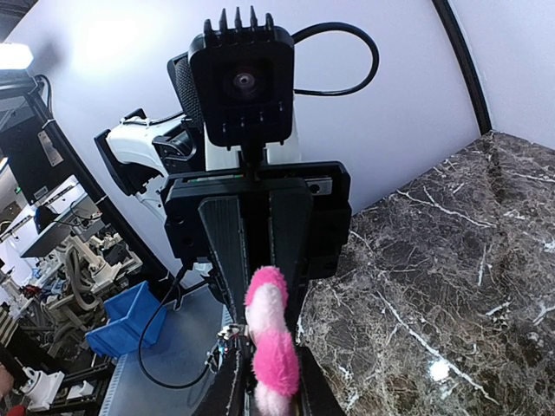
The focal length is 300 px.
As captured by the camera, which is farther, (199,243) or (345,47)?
(345,47)

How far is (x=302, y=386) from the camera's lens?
0.227 feet

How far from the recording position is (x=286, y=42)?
0.088 m

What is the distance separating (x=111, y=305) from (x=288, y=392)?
0.893 m

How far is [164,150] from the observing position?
278 mm

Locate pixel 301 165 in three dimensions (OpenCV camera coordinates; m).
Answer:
(0.017, -0.023, 0.159)

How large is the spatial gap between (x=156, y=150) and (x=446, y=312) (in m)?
0.434

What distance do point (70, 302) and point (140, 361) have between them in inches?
78.39

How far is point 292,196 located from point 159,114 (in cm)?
60.2

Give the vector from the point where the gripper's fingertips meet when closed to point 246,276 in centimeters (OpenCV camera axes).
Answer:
(-0.9, -2.5, 2.2)

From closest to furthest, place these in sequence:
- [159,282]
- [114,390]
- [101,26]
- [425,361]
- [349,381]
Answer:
[425,361] < [349,381] < [101,26] < [114,390] < [159,282]

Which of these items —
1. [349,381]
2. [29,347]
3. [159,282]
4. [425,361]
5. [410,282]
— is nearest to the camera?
[425,361]

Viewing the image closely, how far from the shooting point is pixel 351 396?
338 mm

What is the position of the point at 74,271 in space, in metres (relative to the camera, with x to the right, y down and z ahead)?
(-1.694, 0.546, 2.153)

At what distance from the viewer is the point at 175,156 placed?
0.877 feet

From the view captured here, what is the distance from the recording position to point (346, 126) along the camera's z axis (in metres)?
0.675

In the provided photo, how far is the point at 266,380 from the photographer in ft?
0.212

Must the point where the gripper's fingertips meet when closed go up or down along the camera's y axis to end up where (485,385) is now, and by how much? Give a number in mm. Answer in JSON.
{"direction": "down", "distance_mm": 157}

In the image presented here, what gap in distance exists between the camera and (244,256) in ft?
0.393

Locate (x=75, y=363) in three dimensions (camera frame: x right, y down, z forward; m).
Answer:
(-1.902, 1.521, 2.211)

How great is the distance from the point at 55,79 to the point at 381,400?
0.927 meters

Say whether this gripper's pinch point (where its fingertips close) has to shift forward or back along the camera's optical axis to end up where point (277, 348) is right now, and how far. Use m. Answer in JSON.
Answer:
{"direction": "back", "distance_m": 0.028}

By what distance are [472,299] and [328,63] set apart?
557mm

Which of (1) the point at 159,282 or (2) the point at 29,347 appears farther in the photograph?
(2) the point at 29,347

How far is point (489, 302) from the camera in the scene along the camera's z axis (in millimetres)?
324

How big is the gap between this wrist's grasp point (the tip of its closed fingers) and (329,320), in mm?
425
